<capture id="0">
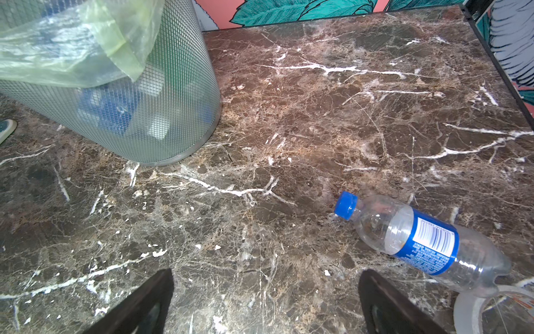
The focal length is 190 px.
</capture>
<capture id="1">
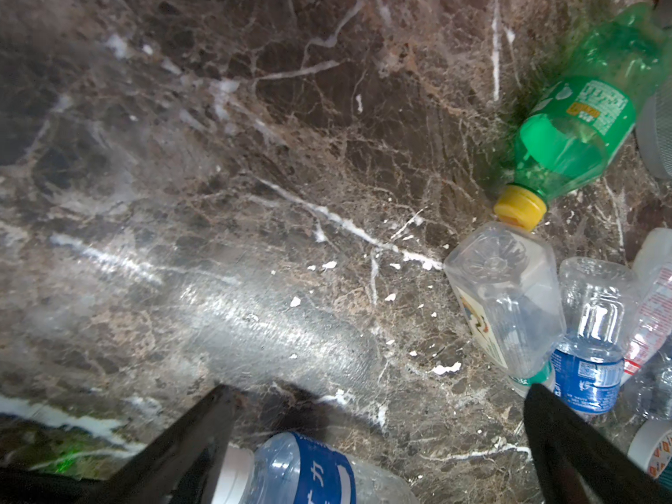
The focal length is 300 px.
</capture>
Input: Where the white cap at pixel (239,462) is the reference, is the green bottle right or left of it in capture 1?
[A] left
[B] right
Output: [B]
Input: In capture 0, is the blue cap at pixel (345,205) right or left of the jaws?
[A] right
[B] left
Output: [A]
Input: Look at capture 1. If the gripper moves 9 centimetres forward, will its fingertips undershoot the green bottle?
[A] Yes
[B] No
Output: [A]
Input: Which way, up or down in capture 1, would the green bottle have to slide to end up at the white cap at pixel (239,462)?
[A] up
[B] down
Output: [B]
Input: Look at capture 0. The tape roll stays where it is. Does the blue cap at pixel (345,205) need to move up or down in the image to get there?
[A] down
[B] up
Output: [A]
